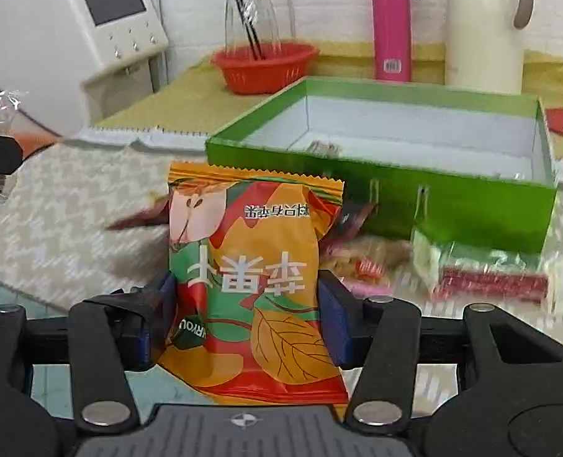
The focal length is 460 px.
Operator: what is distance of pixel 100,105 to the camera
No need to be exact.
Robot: 83 cm
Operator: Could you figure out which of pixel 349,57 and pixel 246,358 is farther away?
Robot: pixel 349,57
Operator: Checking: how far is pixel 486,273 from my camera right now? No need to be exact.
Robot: 30 cm
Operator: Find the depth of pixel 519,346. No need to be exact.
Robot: 8 cm
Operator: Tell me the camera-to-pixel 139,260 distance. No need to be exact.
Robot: 36 cm
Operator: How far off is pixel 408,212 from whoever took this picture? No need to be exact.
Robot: 33 cm
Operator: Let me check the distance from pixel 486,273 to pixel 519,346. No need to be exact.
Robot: 23 cm
